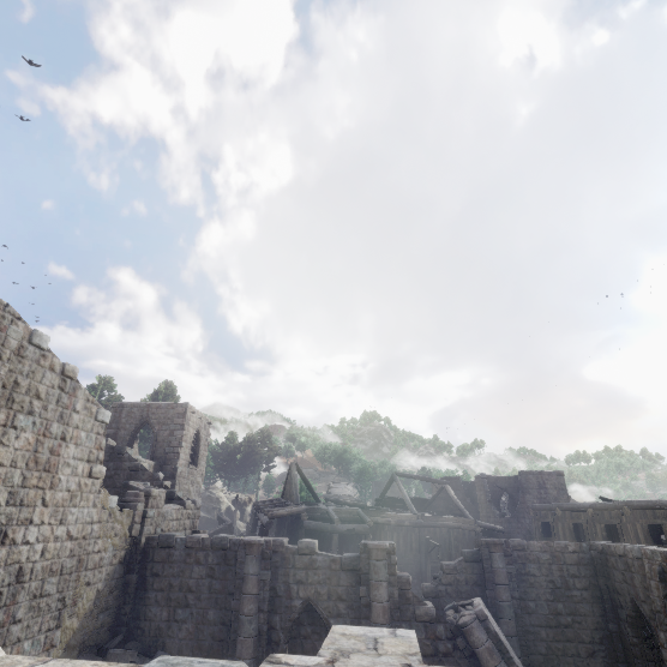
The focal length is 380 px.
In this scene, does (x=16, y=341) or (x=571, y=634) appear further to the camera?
(x=571, y=634)

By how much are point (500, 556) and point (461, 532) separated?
13.0 metres

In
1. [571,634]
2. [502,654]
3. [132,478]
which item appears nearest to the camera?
[502,654]

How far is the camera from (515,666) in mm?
12272

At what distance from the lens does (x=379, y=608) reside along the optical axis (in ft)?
42.5

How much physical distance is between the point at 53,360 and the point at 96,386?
50.9 meters

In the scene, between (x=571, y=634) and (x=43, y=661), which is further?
(x=571, y=634)

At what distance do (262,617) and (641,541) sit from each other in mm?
19555

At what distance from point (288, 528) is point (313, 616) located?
50.9 feet

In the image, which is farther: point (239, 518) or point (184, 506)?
point (239, 518)

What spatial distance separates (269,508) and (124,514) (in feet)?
53.5

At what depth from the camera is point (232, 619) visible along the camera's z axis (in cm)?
1343

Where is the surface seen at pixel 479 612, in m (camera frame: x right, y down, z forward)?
(4.82, 9.36, 12.92)

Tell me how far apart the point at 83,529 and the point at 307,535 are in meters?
17.5

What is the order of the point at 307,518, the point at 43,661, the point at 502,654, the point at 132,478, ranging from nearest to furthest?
the point at 43,661, the point at 502,654, the point at 132,478, the point at 307,518

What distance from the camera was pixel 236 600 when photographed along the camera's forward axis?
13.7 metres

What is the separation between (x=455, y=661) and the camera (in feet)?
41.5

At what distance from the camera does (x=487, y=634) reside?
41.7 ft

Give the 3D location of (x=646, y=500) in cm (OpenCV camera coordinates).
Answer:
(1602, 871, 2053)

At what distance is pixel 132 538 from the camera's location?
581 inches

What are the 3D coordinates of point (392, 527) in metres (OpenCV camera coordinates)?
(4.26, 14.38, 28.28)

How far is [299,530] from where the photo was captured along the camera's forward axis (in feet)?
80.8

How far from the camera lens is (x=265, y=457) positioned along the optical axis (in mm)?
73122
